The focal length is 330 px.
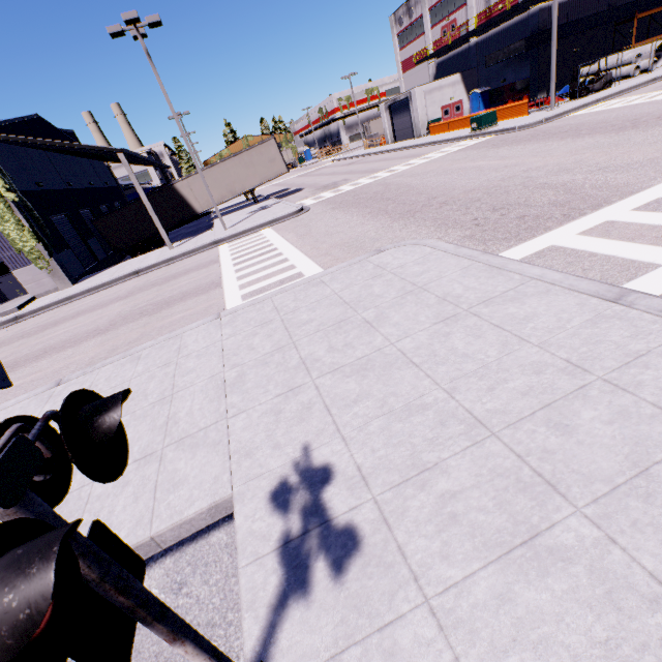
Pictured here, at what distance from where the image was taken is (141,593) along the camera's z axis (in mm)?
1427

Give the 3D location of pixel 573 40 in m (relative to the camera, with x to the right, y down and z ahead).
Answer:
(22.95, -27.45, 31.31)

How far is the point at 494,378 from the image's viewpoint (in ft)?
12.0

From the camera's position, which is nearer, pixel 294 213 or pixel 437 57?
pixel 294 213

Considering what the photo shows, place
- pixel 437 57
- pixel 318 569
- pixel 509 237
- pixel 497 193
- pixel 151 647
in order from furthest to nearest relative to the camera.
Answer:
pixel 437 57
pixel 497 193
pixel 509 237
pixel 151 647
pixel 318 569

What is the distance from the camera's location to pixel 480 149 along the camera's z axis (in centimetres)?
1966

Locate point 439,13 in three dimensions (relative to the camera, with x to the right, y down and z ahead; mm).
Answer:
(12818, -37594, 39250)

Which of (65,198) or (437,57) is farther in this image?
(437,57)

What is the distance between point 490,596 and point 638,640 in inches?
28.0

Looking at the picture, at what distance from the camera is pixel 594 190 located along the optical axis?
8383 mm

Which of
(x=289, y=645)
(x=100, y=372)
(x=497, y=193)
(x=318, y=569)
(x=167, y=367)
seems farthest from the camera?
(x=497, y=193)

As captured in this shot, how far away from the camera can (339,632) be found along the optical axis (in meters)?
2.16

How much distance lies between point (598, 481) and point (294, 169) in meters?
82.5

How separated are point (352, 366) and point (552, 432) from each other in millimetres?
2394

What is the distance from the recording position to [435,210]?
1113 cm

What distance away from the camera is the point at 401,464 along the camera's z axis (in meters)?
3.07

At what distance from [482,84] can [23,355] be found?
157 ft

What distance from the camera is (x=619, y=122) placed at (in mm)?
14617

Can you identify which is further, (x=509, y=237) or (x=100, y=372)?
(x=509, y=237)

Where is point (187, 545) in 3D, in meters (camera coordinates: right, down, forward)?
(-1.53, 2.29, 3.53)

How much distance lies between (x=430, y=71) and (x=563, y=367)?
54.1m

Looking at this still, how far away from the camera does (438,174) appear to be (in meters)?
16.8

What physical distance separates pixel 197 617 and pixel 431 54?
51270 millimetres
